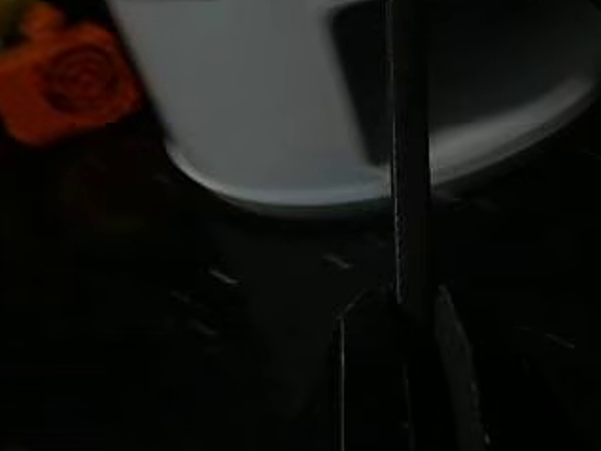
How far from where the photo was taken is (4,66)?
0.473m

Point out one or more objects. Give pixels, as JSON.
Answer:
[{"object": "thin black rod", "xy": [403, 46]}]

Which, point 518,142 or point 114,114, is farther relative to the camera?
point 114,114

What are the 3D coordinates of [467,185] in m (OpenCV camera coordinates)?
(0.072, -0.017, 0.325)

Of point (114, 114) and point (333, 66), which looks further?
point (114, 114)

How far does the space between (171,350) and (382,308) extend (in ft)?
0.718

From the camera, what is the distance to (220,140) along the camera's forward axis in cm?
33.5

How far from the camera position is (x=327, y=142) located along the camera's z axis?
0.317m

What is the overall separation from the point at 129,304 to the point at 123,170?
4.93 inches

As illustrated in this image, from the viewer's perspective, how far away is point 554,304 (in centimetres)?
25.7

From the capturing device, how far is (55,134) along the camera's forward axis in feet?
1.622

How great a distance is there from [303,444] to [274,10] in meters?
0.232

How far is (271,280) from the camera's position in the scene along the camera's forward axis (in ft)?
1.040

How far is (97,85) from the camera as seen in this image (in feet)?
1.595

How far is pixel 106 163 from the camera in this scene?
449mm

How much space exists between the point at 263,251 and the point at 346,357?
251 millimetres

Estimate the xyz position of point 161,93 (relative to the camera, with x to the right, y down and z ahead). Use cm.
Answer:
(-6.1, -5.9, 34.3)

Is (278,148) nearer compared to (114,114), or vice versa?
(278,148)
